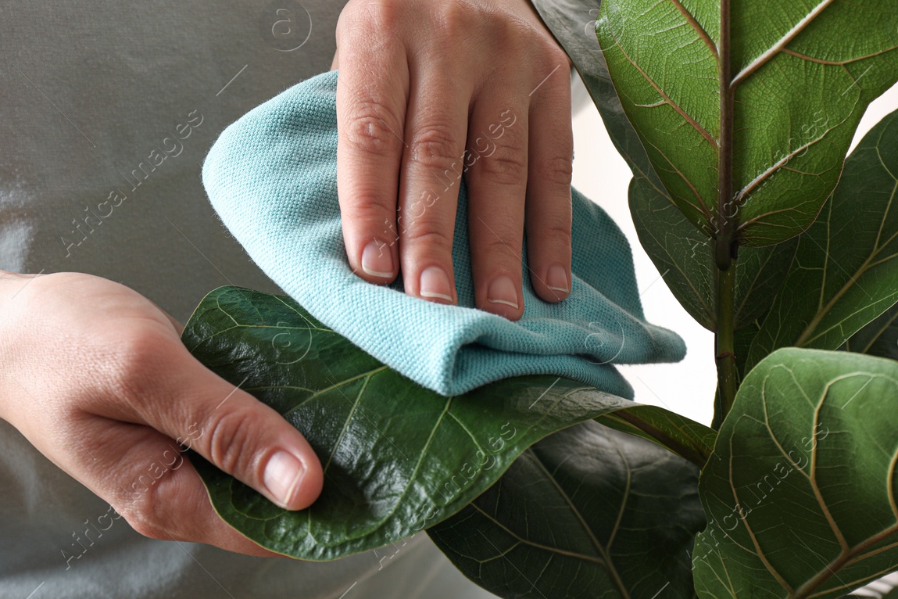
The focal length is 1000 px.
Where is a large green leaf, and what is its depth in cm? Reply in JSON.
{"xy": [377, 429], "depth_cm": 30.9}
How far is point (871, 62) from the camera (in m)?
0.311
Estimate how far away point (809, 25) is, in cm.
31.1
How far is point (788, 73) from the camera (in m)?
0.320
